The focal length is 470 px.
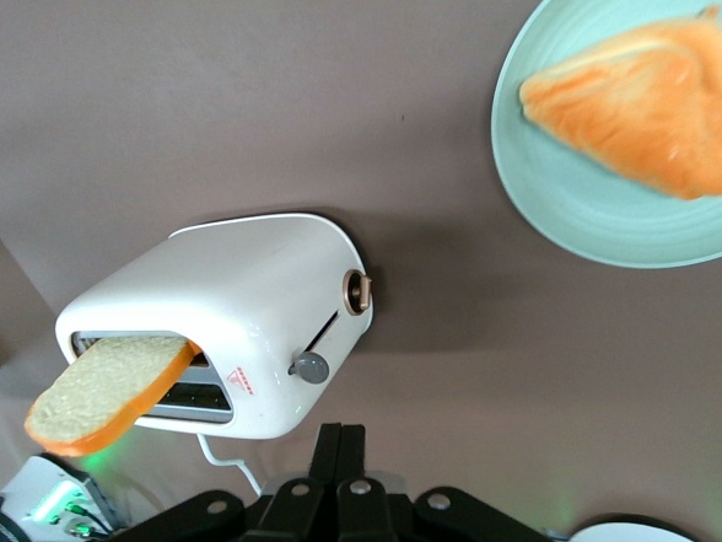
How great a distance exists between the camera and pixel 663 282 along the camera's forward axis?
13.49 inches

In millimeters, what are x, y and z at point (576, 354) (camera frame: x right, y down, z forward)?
(185, 72, 399)

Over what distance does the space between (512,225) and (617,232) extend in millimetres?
74

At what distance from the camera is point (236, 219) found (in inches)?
17.88

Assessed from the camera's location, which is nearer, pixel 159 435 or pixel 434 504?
pixel 434 504

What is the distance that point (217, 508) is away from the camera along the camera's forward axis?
10.1cm

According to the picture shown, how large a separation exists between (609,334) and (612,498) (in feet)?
0.66

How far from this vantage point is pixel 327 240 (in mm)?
398

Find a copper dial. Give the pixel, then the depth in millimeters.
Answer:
(360, 291), 404 millimeters

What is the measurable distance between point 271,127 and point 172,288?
160 millimetres

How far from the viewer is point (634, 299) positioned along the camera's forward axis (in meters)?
0.36

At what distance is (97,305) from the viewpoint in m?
0.37

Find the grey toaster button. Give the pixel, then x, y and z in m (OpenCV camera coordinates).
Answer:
(310,368), at (-0.034, 0.064, 0.313)

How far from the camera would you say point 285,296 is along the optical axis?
0.34 m

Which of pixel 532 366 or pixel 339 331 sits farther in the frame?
pixel 532 366

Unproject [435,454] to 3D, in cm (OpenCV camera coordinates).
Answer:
(8.4, 20.7, 52.7)

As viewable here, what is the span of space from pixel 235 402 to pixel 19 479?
36.15 inches

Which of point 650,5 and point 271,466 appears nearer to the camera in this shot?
point 650,5

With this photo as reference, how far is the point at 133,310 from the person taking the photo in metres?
0.34

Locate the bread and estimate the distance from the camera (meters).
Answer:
(107, 390), 0.335 meters
